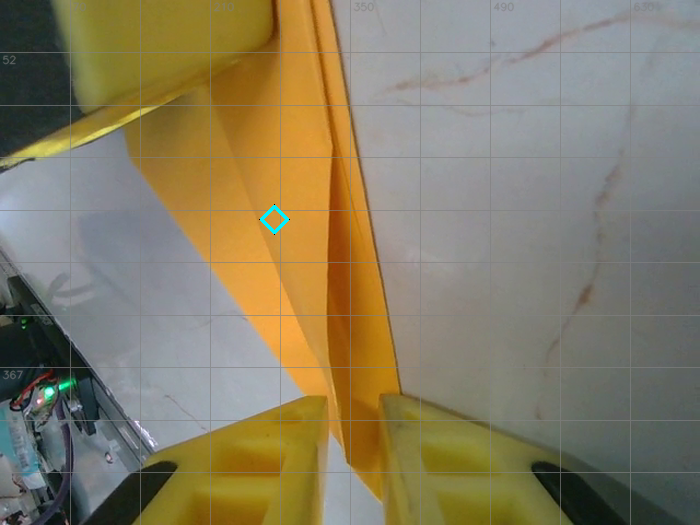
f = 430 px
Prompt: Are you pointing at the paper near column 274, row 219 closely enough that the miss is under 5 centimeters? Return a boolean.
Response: true

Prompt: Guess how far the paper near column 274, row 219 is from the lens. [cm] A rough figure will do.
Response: about 10 centimeters

